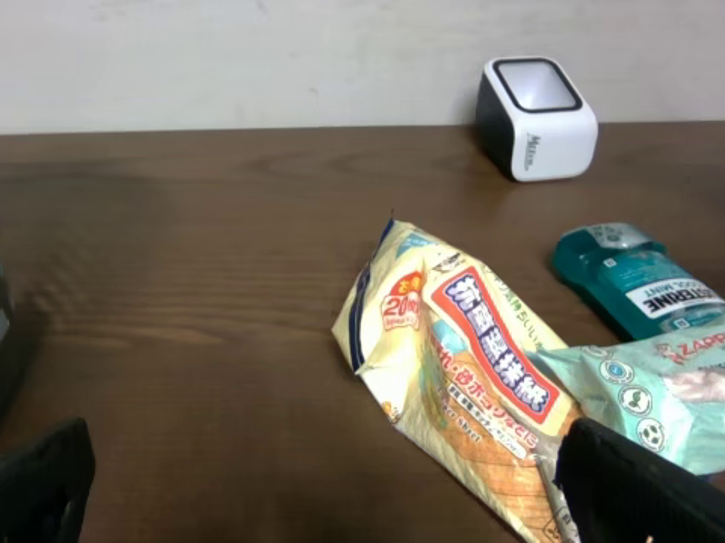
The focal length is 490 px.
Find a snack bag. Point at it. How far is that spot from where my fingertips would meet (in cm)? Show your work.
Where the fingertips would meet: pixel (316, 446), depth ~ 9.5 cm
Snack bag: pixel (434, 331), depth ~ 24.1 cm
Forward = object depth - fingertip depth = 24.1 - 9.5 = 14.6 cm
Right of the fingertips ~ 5.6 cm
Down from the fingertips ~ -0.5 cm
Straight-line distance = sqrt(forward**2 + right**2 + down**2) = sqrt(14.6**2 + 5.6**2 + (-0.5)**2) = 15.6 cm
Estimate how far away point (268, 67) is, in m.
0.55
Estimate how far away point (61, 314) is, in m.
0.33
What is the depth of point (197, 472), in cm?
24.3
